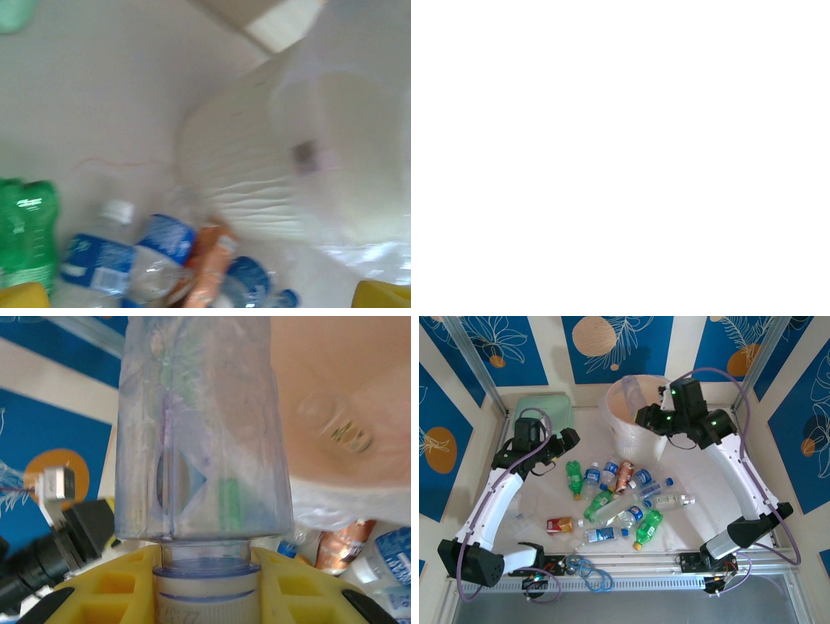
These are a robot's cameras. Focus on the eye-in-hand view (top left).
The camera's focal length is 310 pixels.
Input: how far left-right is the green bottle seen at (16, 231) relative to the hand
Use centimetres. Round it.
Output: Left by 14cm.
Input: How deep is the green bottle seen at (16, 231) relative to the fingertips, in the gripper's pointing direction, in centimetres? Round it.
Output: Approximately 13cm.
